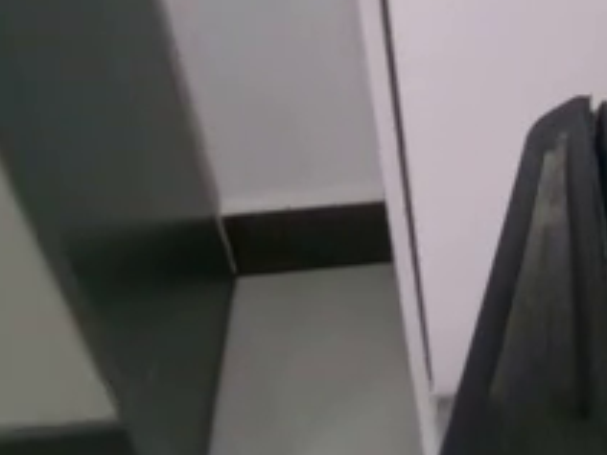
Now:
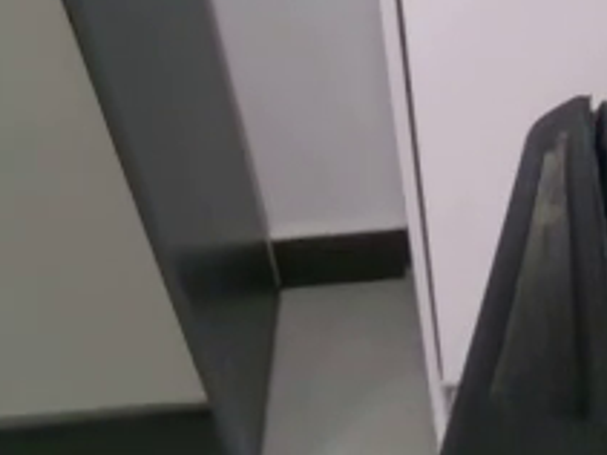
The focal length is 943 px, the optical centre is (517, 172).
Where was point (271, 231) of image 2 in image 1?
[223, 207]
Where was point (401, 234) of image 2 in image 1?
[382, 212]
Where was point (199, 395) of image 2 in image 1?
[108, 413]
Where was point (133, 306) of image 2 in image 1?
[5, 293]
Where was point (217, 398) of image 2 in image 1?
[132, 416]
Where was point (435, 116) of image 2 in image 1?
[420, 12]
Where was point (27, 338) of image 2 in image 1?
out of view
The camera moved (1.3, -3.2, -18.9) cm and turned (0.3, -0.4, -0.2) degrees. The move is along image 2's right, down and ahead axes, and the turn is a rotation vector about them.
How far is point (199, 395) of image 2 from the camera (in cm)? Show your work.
Same point in image 1: (108, 413)
Lens distortion: small
With the camera's turn undone = (108, 413) rotated by (-0.3, 0.4, 0.2) degrees = (114, 416)
Parallax in x = 114 - 199 = -85 px
Pixels from centre = 114 - 517 = -403 px
Depth = (focal length · move right - pixels from centre · move ahead) / parallax = (943 · 1.3 - (-403) · (-18.9)) / (-85) = (1225.9 - 7616.7) / (-85) = -6390.8 / (-85) = 75.2 cm
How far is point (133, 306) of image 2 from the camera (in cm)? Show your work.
Same point in image 1: (5, 293)
Lens distortion: small
With the camera's turn undone = (5, 293) rotated by (-0.3, 0.4, 0.2) degrees = (13, 296)
Parallax in x = 13 - 133 = -120 px
Pixels from centre = 13 - 517 = -504 px
Depth = (focal length · move right - pixels from centre · move ahead) / parallax = (943 · 1.3 - (-504) · (-18.9)) / (-120) = (1225.9 - 9525.6) / (-120) = -8299.7 / (-120) = 69.2 cm
